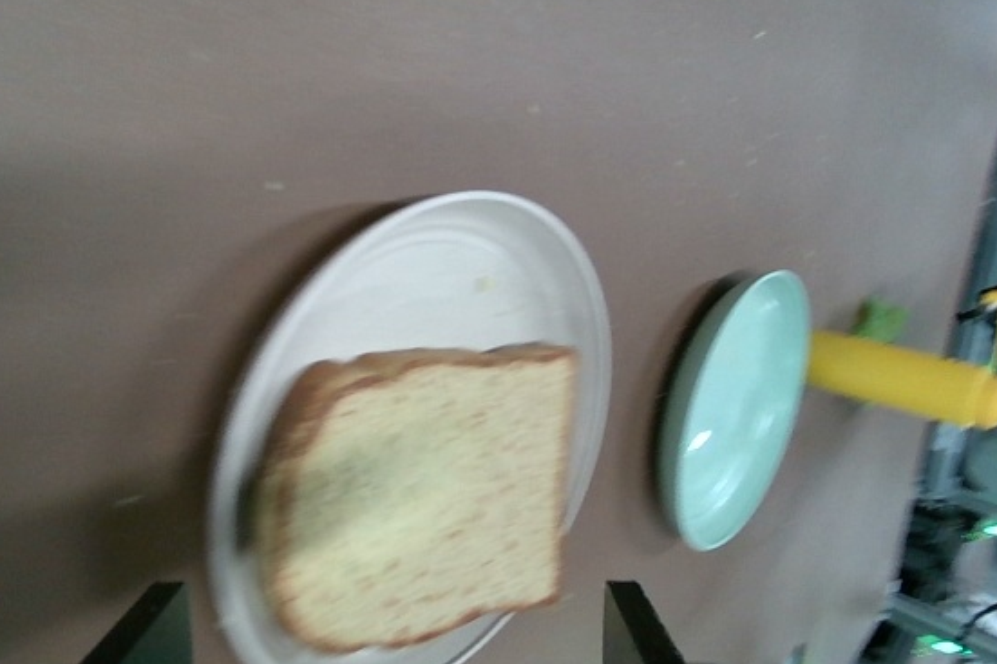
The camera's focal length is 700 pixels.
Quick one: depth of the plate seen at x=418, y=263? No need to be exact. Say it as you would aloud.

Ten inches.

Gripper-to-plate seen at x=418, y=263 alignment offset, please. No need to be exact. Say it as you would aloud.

Right zero inches / up three inches.

